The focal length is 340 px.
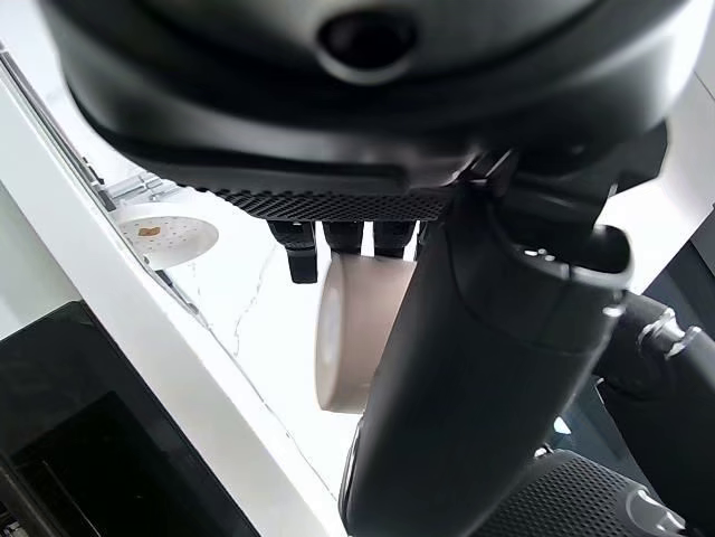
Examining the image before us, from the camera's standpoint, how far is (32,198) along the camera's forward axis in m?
0.242

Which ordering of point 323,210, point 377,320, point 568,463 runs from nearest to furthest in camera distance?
point 323,210 → point 377,320 → point 568,463

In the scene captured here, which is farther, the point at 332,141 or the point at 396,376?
the point at 396,376

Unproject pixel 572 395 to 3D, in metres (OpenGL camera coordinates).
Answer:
(0.040, -0.022, -0.068)

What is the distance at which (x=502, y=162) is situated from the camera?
0.059 metres

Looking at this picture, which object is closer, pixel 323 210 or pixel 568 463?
pixel 323 210

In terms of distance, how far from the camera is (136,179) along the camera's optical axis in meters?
0.639

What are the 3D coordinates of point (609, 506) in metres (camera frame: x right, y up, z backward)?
(0.102, -0.097, -0.147)

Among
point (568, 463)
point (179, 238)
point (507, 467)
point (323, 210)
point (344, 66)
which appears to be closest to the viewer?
point (344, 66)

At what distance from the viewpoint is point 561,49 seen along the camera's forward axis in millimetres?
41

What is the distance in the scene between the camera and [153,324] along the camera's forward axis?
0.242 meters

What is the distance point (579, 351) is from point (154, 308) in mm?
265

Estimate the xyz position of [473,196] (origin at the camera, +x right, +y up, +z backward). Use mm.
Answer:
(19, 17, -65)

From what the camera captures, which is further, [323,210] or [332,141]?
[323,210]

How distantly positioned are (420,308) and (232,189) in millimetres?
47

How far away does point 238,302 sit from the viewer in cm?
76.7

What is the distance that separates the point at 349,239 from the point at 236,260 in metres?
0.720

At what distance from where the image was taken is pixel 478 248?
0.203 feet

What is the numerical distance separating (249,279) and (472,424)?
778 mm

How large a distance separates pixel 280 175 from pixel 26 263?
308 mm

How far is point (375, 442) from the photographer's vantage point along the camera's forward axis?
0.287ft

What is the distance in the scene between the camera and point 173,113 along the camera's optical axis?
49 mm

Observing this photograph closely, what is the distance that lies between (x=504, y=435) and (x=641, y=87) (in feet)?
0.210
